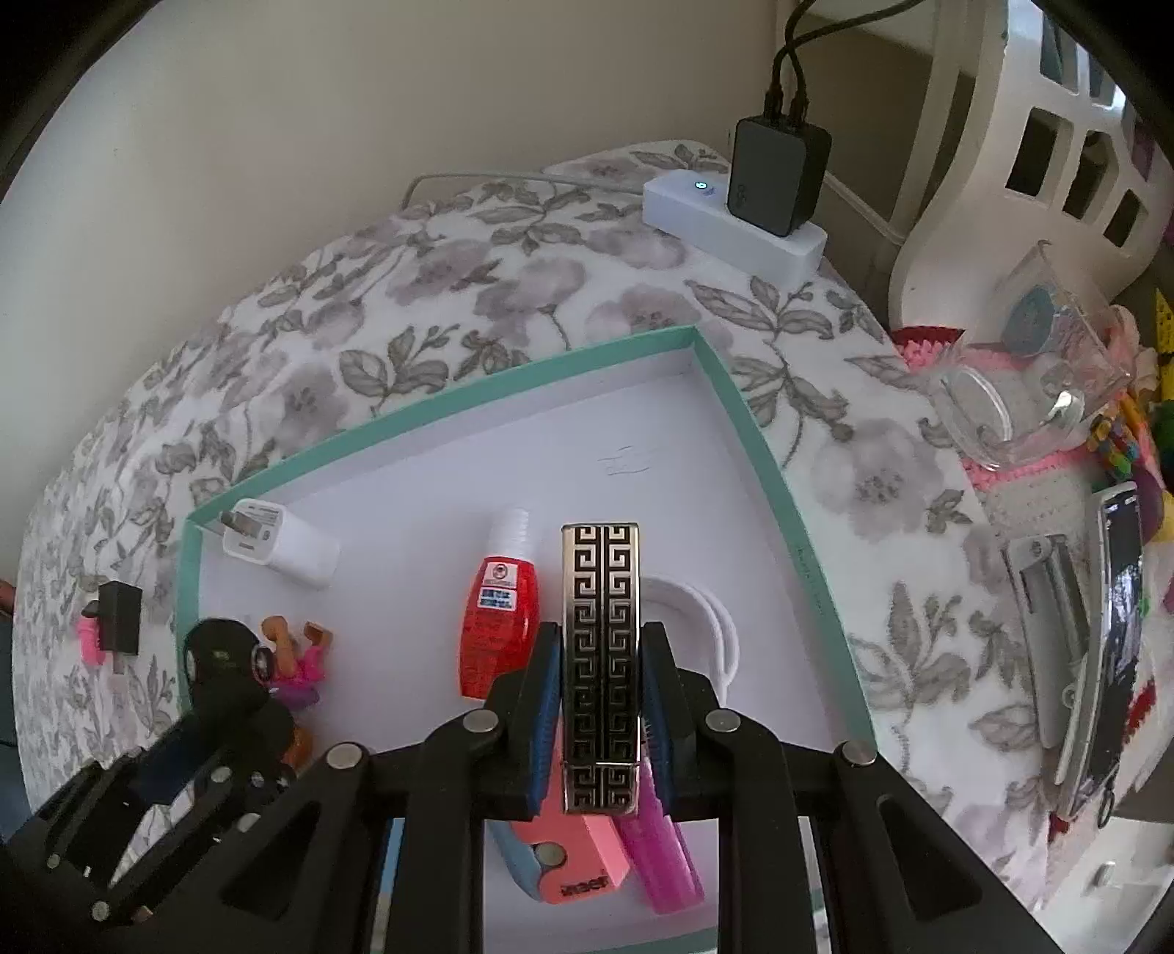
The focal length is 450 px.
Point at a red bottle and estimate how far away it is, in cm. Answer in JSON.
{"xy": [500, 623], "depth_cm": 15.1}
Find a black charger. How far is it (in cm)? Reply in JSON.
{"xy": [778, 177], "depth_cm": 16.8}
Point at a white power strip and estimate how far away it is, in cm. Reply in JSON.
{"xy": [734, 220], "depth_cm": 21.0}
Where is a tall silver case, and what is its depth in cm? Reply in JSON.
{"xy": [599, 661], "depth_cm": 10.7}
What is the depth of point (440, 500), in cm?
19.3
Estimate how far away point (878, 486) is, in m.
0.175
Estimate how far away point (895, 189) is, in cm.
21.0
